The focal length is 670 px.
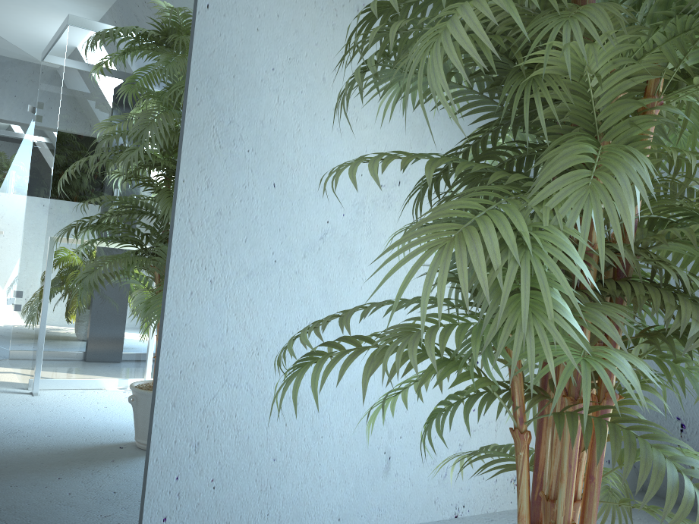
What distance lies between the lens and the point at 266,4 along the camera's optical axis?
1944mm

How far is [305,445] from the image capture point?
6.85 ft

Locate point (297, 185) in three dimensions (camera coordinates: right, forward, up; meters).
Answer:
(-0.16, 2.03, 0.23)

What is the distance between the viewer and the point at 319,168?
207cm

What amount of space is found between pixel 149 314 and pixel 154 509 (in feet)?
1.75

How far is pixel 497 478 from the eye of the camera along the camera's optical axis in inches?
100

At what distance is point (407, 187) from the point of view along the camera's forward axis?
2251mm

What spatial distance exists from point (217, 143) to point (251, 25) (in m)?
0.36

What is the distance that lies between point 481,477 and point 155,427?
1.26 metres

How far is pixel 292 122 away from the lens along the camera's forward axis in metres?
2.01

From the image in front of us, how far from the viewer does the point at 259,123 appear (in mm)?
1952

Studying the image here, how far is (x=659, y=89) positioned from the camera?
3.66ft

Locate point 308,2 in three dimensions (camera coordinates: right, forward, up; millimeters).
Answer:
(-124, 2018, 783)

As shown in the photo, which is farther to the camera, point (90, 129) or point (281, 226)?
point (281, 226)

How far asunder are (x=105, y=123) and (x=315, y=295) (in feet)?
2.57

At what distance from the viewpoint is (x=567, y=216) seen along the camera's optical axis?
85 centimetres

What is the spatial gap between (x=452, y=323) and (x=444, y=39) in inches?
15.8

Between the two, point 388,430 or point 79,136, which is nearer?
point 79,136

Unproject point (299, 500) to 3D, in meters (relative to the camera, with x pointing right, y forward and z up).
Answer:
(-0.15, 2.09, -0.74)

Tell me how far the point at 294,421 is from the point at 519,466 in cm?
104

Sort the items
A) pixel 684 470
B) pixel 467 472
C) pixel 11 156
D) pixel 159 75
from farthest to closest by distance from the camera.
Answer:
pixel 467 472 > pixel 159 75 > pixel 11 156 > pixel 684 470

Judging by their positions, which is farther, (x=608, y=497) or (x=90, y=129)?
(x=90, y=129)

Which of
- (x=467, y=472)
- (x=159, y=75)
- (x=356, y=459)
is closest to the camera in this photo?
(x=159, y=75)
